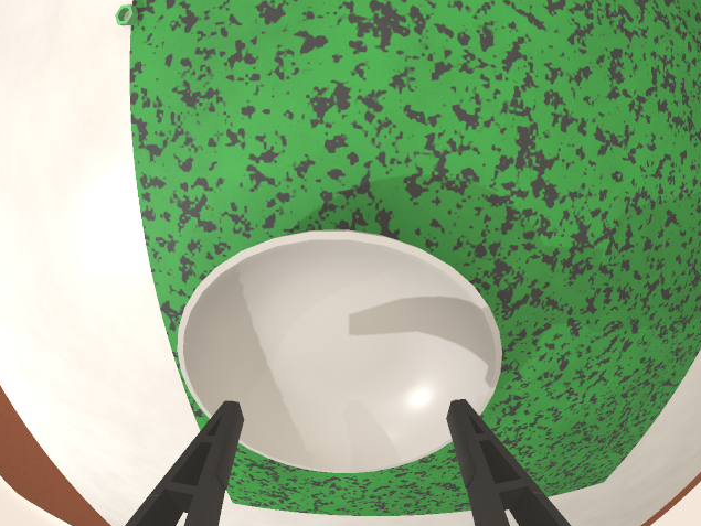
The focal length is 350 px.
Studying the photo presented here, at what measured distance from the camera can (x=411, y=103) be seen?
0.431ft

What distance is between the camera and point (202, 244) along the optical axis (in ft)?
0.525

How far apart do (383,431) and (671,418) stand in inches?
13.53

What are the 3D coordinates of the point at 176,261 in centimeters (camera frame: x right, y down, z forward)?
(-9.0, -0.1, 16.5)

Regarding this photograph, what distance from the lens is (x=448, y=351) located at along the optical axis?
168 mm

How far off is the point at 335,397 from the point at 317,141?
14.2 centimetres

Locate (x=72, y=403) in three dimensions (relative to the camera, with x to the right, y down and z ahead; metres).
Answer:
(-0.256, 0.129, 0.231)

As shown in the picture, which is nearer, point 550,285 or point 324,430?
point 550,285

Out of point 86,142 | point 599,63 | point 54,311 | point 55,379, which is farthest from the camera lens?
point 55,379

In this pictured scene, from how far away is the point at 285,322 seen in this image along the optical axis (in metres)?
0.174

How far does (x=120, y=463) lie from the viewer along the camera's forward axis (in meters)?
0.270

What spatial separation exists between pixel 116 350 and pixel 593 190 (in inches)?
11.90

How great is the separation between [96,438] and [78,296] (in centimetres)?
18.9

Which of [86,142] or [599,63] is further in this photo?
[86,142]

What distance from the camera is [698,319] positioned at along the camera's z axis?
0.587ft

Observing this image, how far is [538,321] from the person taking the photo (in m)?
0.177

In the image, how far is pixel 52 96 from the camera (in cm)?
12.4
